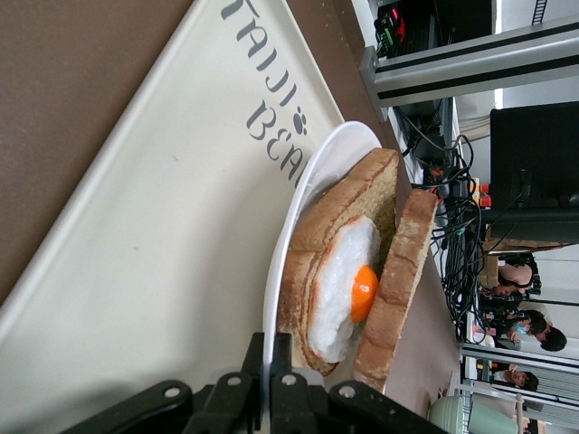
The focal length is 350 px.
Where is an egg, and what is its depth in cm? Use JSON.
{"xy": [345, 280], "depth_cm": 19.3}
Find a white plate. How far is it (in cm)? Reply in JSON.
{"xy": [353, 139], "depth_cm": 21.1}
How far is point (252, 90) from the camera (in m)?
0.20
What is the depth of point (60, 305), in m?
0.11
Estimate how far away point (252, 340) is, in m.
0.15
